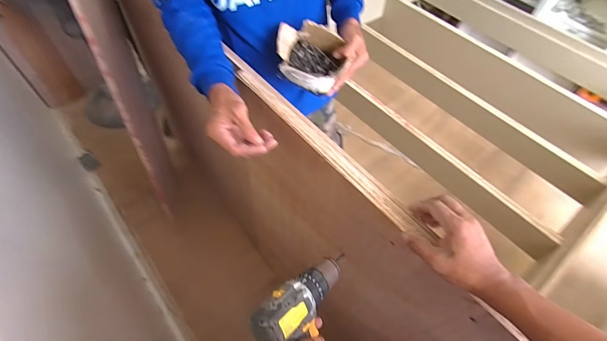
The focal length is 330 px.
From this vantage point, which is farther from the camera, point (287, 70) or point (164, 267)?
point (164, 267)

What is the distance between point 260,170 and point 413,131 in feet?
2.802

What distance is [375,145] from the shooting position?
6.343ft

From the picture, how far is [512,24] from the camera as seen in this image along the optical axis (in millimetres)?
2052

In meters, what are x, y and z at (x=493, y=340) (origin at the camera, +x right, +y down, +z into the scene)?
(0.263, 0.236, 0.459)

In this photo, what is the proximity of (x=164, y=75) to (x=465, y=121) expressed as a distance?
1518 mm

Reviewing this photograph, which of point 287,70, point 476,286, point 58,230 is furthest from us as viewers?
point 58,230

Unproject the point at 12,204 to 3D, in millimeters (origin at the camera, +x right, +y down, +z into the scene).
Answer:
(-597, 69, 682)

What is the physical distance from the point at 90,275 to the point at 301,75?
2.476ft

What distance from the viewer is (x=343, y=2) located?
0.782m

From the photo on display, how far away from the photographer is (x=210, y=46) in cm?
66.0

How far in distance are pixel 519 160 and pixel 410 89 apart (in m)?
0.685

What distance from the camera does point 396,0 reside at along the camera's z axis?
2115 millimetres

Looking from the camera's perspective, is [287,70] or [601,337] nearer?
[601,337]

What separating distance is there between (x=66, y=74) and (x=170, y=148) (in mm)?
768

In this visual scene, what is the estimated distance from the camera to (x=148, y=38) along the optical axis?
127.9 cm

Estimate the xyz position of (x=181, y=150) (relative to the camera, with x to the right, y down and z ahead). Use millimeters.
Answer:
(-601, -97, 1631)

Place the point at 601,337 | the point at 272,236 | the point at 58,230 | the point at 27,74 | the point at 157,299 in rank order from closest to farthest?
1. the point at 601,337
2. the point at 58,230
3. the point at 272,236
4. the point at 157,299
5. the point at 27,74

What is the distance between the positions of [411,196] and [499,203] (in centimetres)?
65.7

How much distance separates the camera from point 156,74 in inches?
53.59

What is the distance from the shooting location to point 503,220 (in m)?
1.310

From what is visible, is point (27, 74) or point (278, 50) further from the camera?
point (27, 74)

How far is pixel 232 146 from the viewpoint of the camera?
54.8 centimetres
